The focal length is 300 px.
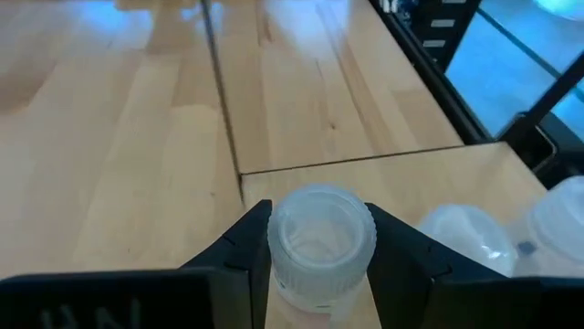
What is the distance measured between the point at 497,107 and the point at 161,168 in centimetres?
184.8

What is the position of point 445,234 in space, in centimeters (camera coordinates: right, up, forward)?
(5.5, -2.4, 10.6)

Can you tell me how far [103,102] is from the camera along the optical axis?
302 mm

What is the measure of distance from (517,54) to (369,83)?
88.73 inches

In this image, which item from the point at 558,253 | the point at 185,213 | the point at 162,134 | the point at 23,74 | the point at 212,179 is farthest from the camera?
the point at 23,74

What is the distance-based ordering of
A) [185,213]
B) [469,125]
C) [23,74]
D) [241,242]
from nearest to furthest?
1. [241,242]
2. [185,213]
3. [469,125]
4. [23,74]

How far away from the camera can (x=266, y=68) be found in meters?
0.353

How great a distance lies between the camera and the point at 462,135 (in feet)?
0.983

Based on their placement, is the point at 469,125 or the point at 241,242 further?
the point at 469,125

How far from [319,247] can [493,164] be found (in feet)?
0.611

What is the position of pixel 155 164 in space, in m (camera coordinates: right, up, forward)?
(-0.121, 0.003, 0.255)

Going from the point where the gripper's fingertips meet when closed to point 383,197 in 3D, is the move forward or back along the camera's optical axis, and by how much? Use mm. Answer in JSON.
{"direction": "forward", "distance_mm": 80}

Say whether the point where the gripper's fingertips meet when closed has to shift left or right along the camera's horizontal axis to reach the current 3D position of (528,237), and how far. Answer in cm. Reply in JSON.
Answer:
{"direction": "right", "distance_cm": 10.0}

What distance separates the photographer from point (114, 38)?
1.254ft

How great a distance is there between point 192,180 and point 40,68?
0.257m

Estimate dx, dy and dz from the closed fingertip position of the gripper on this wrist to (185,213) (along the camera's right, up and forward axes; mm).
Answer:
(-94, -16, 117)

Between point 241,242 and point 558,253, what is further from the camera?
point 558,253

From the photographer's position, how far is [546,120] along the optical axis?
221 mm

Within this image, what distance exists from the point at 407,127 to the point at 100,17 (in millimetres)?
443

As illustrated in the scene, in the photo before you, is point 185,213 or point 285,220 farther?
point 185,213

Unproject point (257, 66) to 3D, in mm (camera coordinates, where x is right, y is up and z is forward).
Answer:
(-45, 121, 355)

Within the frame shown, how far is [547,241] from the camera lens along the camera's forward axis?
127 mm

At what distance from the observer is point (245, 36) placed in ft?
1.311

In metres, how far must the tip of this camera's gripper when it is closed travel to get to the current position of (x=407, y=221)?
0.092

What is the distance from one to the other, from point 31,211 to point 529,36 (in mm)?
2876

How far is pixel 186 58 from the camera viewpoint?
35.8 centimetres

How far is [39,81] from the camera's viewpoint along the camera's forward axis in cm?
32.0
